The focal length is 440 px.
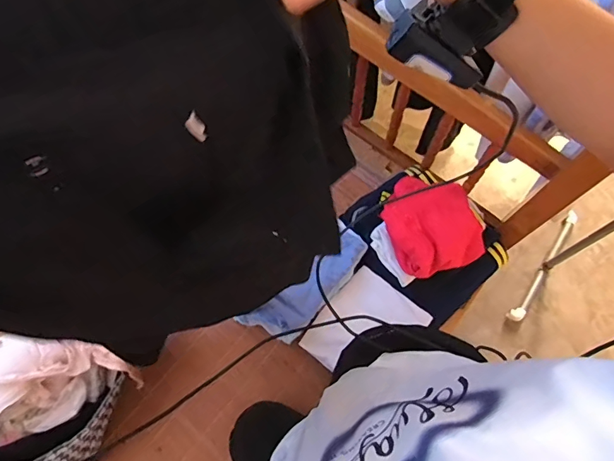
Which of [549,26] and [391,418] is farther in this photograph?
[391,418]

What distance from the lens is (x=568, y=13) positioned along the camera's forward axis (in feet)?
0.824

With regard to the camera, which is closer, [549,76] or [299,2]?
[299,2]

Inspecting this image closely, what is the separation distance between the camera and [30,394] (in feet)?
2.673

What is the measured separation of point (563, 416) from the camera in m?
0.224

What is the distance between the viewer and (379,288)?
3.071 feet

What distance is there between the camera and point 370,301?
2.962ft

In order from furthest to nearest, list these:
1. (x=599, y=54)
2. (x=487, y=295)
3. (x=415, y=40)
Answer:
(x=487, y=295)
(x=415, y=40)
(x=599, y=54)

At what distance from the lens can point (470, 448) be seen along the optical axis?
0.748ft

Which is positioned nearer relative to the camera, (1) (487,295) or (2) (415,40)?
(2) (415,40)

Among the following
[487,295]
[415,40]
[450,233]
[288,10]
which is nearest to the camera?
[288,10]

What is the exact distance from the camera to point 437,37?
30.5cm

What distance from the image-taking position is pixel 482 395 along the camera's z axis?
28.8 centimetres

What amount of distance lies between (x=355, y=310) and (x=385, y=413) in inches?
20.97

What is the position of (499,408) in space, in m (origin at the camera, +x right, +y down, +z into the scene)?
(0.113, 0.104, 0.251)

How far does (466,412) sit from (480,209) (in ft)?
2.789

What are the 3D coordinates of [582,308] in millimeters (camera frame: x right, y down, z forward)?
(873, 247, 1341)

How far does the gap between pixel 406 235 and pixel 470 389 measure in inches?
22.88

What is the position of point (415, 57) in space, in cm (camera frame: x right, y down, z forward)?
(7.9, -12.6, 31.6)

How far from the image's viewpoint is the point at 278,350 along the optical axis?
3.095ft

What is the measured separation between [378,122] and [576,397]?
1.417 m

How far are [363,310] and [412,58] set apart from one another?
0.632 metres

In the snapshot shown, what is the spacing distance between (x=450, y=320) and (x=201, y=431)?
579mm
